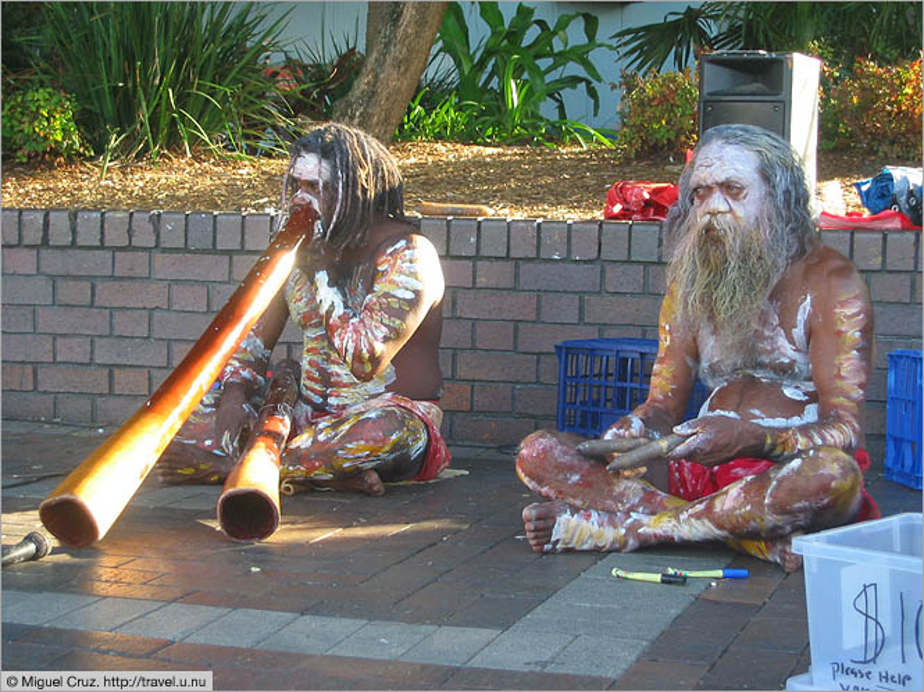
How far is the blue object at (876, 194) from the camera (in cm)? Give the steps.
Edge pixels: (871, 177), (886, 210)
Actual size parallel to the image plane ~ 16.1 cm
Size in pixels = sqrt((886 - 871)**2 + (210 - 177)**2) = 36 px
Focal length ~ 1260 px
Distance from the camera = focal length * actual size / size in pixels = 1260 * 16.1 / 36 = 563.5 cm
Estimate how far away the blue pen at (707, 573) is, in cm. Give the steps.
Edge pixels: (665, 573), (749, 574)
Actual size parallel to the image plane ~ 22.3 cm
Size in pixels = sqrt((749 - 665)**2 + (574 - 573)**2) = 84 px
Distance from the camera = focal length * actual size / size in pixels = 1260 * 22.3 / 84 = 334.5 cm
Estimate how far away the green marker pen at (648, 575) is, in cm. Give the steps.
Edge pixels: (610, 574), (686, 580)
Actual size parallel to the image plane ~ 19.9 cm
Size in pixels = sqrt((686 - 610)**2 + (580 - 574)**2) = 76 px
Distance from the camera = focal length * actual size / size in pixels = 1260 * 19.9 / 76 = 329.9 cm
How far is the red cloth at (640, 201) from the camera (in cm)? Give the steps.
Edge pixels: (605, 197), (676, 200)
Actual size parallel to the image plane ~ 31.3 cm
Size in pixels = sqrt((676 - 605)**2 + (200 - 197)**2) = 71 px
Distance from the camera = focal length * actual size / size in pixels = 1260 * 31.3 / 71 = 555.5 cm
